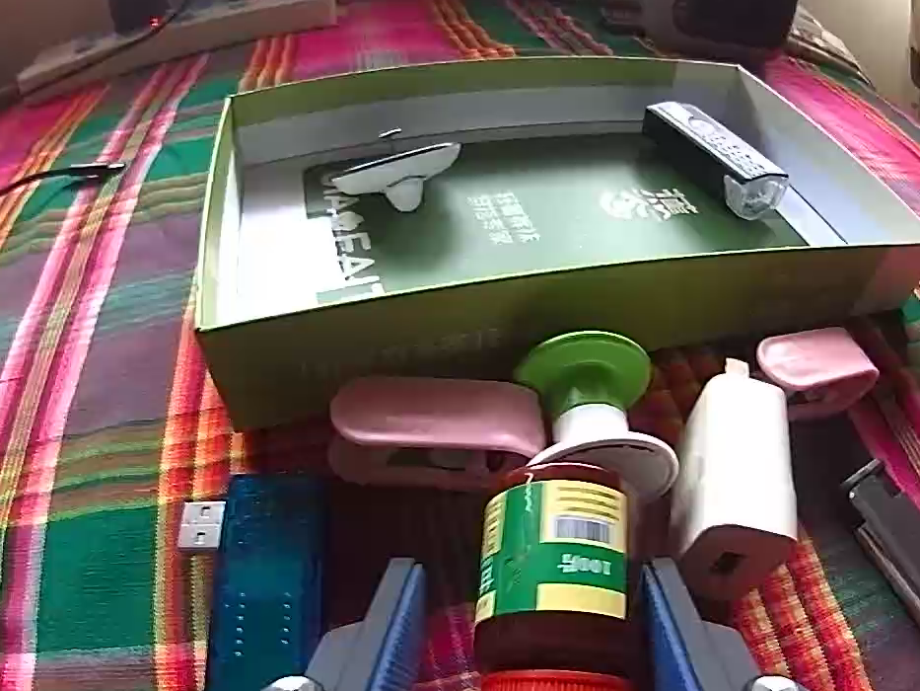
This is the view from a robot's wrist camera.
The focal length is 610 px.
Pushing the green-and-yellow label to the green box seen at x=558, y=221 moves it, in depth from the camera, farther
Sliding the green box seen at x=558, y=221 over to the green-and-yellow label would move it in the image in this vertical direction: down.
